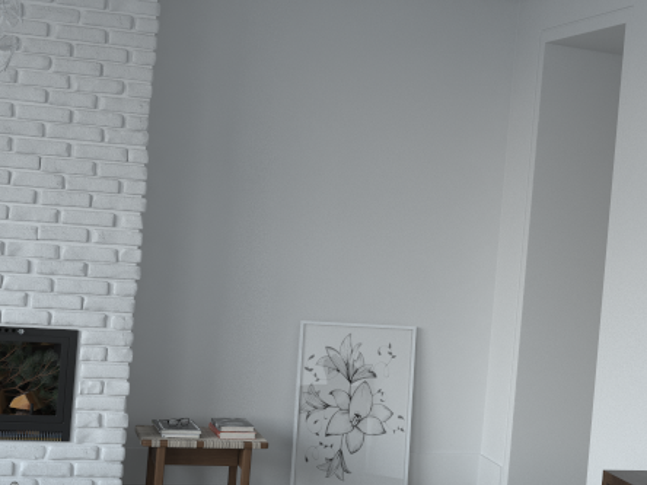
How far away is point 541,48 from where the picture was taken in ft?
22.0

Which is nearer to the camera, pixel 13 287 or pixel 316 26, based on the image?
pixel 13 287

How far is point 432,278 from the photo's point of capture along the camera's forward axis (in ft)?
23.0

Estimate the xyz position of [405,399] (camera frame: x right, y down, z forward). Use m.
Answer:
(0.45, 0.85, 6.95)

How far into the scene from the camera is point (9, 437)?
6004 millimetres

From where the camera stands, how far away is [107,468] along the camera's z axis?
6079 millimetres

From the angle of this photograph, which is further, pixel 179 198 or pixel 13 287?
pixel 179 198

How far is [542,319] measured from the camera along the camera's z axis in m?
6.75

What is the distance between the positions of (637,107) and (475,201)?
1620 mm

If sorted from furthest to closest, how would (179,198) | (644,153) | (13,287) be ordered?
(179,198) > (13,287) > (644,153)

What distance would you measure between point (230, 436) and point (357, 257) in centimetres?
121

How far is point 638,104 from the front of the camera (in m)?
5.56

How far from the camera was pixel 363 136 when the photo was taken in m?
6.89

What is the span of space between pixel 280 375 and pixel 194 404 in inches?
18.4

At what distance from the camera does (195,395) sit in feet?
22.2

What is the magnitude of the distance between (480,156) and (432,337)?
1024 mm

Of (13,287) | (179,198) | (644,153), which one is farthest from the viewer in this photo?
(179,198)

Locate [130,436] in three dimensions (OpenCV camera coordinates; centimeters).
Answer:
(-97, 98, 669)

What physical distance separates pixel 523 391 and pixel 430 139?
4.73 feet

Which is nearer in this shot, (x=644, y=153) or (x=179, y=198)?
(x=644, y=153)

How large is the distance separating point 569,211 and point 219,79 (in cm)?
195

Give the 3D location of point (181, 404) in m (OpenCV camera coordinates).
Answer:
(-0.72, 0.83, 6.74)

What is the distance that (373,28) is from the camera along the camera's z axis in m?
6.87
